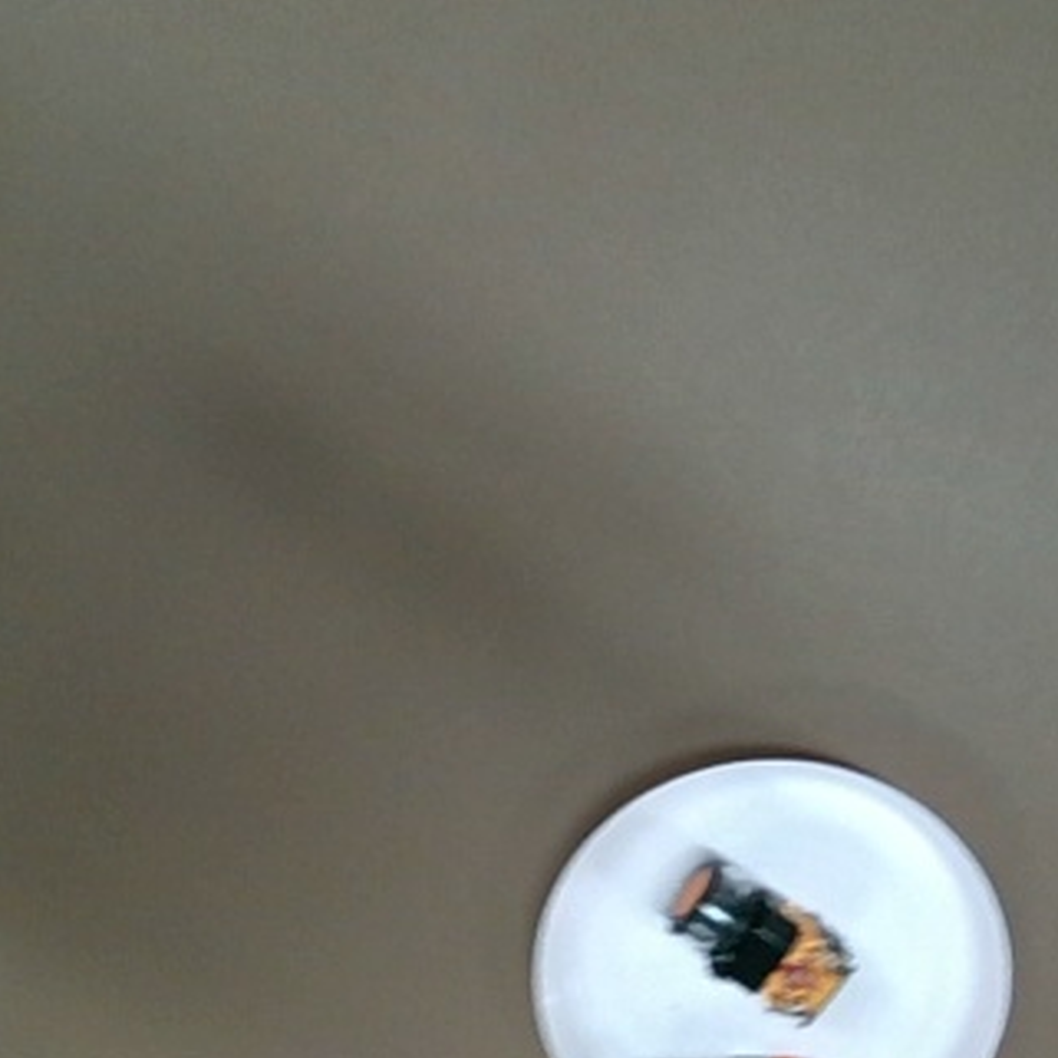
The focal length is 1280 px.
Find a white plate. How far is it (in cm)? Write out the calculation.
Pixel: (627, 997)
Edge pixels: (535, 975), (1010, 975)
Size in pixels = 1010 − 535 = 475 px
Physical size ≈ 18.7 cm
Depth = focal length × physical size / size in pixels = 1280 × 18.7 / 475 = 50.4 cm
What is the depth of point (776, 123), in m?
0.447
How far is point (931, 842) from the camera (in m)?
0.492
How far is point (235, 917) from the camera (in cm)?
53.1
